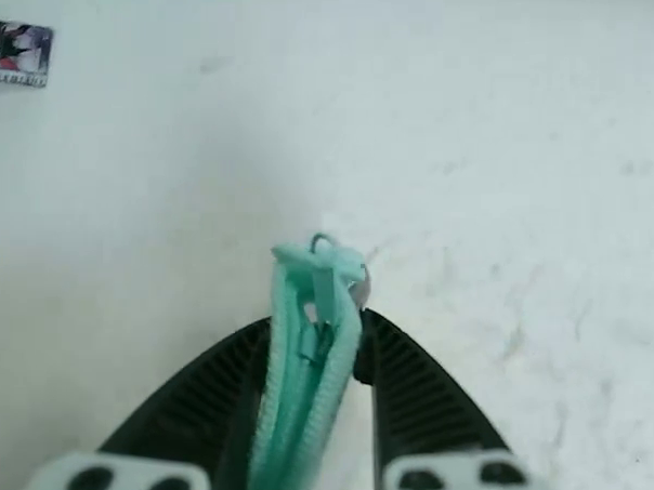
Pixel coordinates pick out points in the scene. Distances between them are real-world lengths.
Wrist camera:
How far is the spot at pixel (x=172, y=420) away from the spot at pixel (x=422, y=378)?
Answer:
~5.3 cm
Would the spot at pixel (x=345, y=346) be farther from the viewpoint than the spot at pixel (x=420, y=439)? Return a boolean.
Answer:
true
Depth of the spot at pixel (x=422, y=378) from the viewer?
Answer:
~10.8 cm
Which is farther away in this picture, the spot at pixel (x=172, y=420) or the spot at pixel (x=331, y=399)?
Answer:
the spot at pixel (x=331, y=399)
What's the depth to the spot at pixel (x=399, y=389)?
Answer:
~10.3 cm
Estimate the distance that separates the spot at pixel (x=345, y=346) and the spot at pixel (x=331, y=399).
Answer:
~1.4 cm
